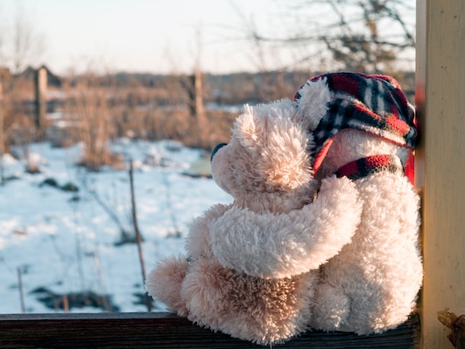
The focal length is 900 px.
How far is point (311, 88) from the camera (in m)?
0.91
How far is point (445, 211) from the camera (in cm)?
91.7
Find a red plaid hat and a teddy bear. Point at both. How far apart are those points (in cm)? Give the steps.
Red plaid hat: pixel (363, 110), depth ≈ 89.4 cm
Teddy bear: pixel (384, 197), depth ≈ 89.0 cm
Gap across the image ≈ 8.9 cm
Depth gap = 89.4 - 89.0 = 0.4 cm
Total distance = √(gap across the image² + depth gap²) = √(8.9² + 0.4²) = 8.9 cm
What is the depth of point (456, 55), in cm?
90.9
